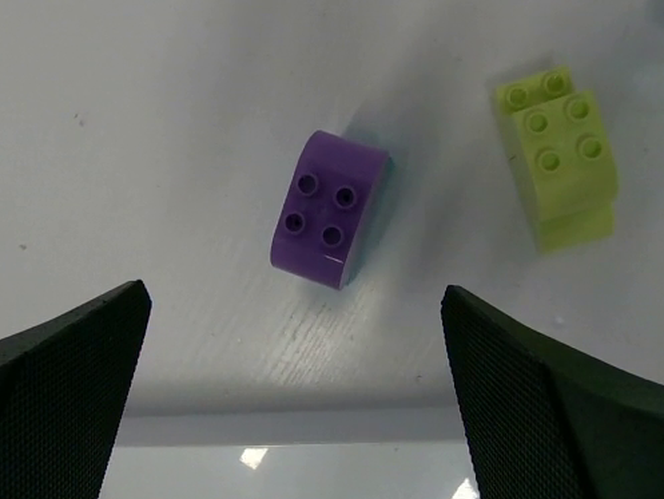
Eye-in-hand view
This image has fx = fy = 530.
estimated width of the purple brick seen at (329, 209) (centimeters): 3.2
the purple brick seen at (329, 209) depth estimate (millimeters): 206
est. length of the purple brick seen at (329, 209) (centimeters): 5.8
